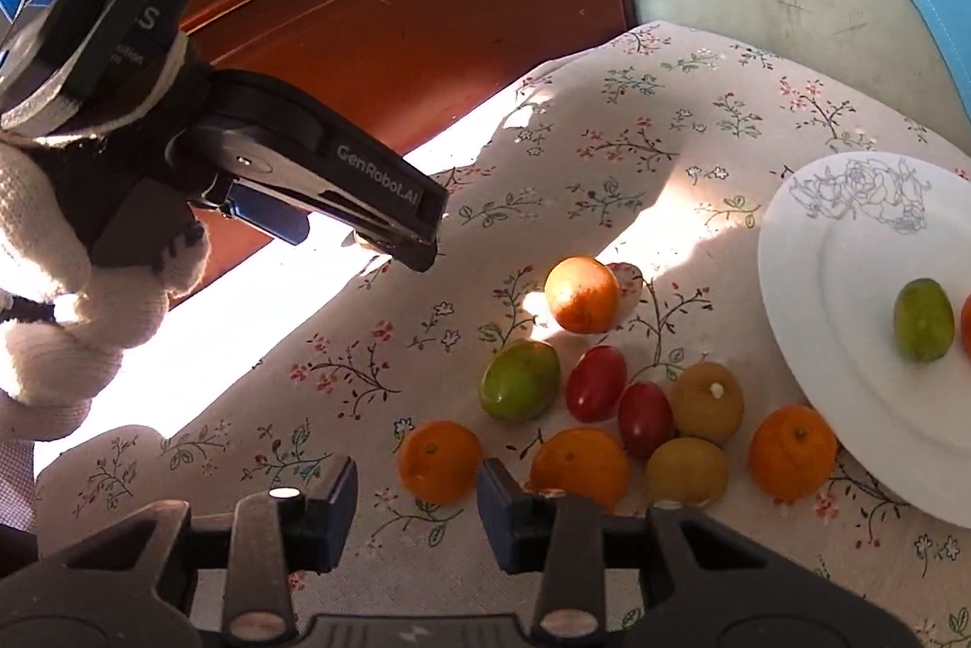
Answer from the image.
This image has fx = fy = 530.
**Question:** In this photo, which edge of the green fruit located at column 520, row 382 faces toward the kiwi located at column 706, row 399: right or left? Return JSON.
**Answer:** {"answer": "right"}

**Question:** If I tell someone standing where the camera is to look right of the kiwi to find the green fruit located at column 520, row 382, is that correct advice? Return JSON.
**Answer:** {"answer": "no"}

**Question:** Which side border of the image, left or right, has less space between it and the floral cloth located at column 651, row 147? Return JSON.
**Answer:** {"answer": "right"}

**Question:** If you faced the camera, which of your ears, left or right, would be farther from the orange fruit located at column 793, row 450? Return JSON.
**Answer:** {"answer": "right"}

